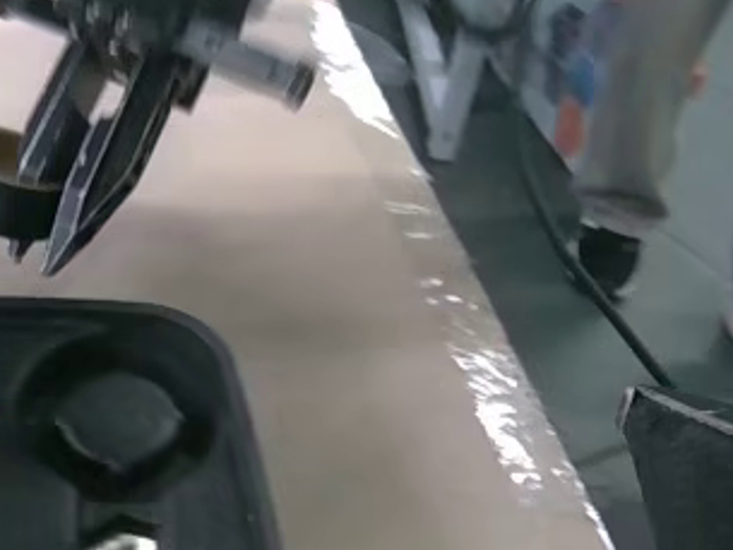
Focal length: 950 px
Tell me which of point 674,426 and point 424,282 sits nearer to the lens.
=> Point 674,426.
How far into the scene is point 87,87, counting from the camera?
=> 27.9cm.
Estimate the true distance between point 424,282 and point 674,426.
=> 24.4cm.
